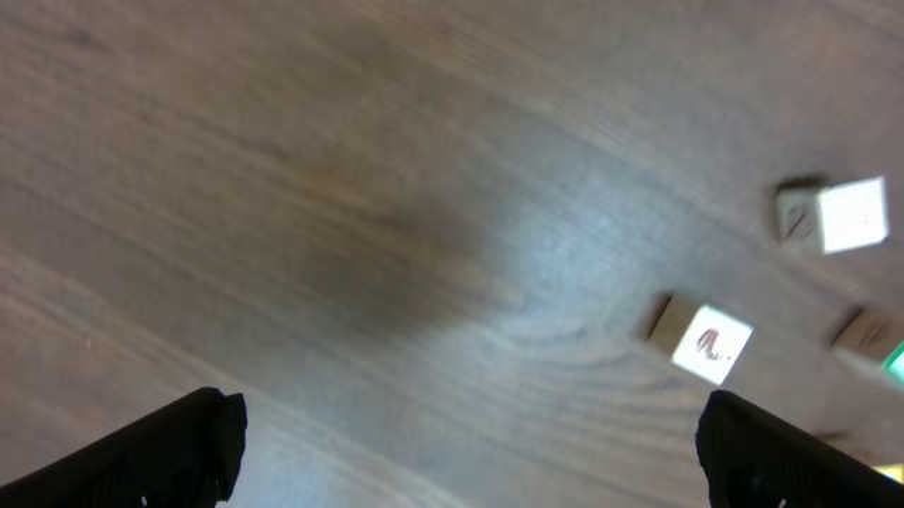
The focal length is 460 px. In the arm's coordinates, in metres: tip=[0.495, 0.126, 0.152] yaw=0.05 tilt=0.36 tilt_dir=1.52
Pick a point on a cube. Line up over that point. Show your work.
Cube: pixel (701, 337)
Where the gripper would land: (441, 289)
Gap right in the image ≈ 0.129 m
Gap up in the image ≈ -0.019 m
Image right, in the arm's axes = (cos(yaw), sin(yaw)) = (cos(0.05), sin(0.05)) = (0.999, 0.050)
Image up, in the arm's axes = (-sin(yaw), cos(yaw)) = (-0.050, 0.999)
Move = gap right · image right + gap up · image up = 0.129 · (0.999, 0.050) + (-0.019) · (-0.050, 0.999) = (0.130, -0.013) m
Target = tip + move = (0.495, 0.126) + (0.130, -0.013) = (0.625, 0.113) m
Distance to move = √(0.130² + (-0.013)²) = 0.131 m
Already lined up (within 0.02 m)? 0.131 ≥ 0.02, so no
